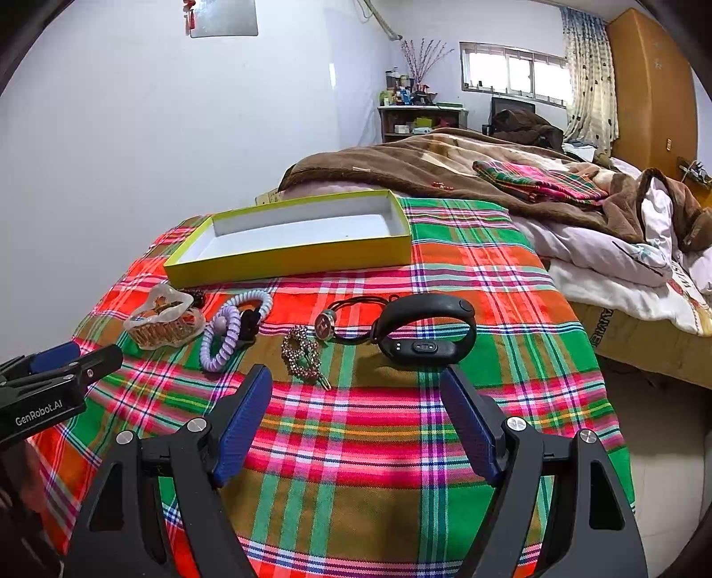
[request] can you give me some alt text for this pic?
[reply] a robot gripper reaches toward hair accessories and small trinkets on a plaid cloth, with an unmade bed behind.
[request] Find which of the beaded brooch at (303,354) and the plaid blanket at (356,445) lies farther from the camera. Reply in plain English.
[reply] The beaded brooch is further away.
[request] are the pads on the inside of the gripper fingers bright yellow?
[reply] no, they're dark blue
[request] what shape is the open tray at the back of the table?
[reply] a shallow rectangle
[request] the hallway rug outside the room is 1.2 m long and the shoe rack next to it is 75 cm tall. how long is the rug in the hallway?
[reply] the hallway rug is 1.2 m long.
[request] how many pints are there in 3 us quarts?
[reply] there are 6 pints in 3 us quarts.
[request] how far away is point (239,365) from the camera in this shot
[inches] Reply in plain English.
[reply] The camera is 7.3 inches from point (239,365).
